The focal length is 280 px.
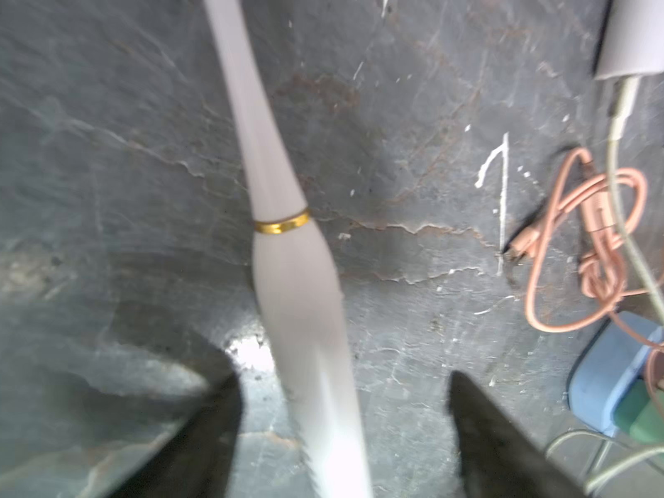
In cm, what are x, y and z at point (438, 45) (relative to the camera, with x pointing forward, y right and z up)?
(9.2, 3.7, 6.6)

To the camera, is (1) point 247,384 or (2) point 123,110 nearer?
(2) point 123,110

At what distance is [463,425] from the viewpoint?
0.285ft

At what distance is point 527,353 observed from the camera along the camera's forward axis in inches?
7.60

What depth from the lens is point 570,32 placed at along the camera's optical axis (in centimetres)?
11.7

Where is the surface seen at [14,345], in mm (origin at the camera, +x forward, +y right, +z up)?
(70, -74, -21)

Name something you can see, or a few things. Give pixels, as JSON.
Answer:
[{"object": "white electric toothbrush", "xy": [293, 267]}]

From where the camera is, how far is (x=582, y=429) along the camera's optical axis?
316mm

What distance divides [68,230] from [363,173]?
0.260 ft

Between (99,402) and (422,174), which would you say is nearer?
(99,402)

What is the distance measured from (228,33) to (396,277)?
0.09 metres

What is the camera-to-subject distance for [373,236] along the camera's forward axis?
4.13 inches

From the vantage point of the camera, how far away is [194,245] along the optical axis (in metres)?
0.08

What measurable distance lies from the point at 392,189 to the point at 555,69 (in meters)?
0.10

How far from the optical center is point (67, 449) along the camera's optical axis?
0.08 m

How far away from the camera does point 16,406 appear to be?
0.07 metres

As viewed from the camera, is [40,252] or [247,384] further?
[247,384]

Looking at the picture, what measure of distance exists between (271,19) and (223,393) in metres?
0.10
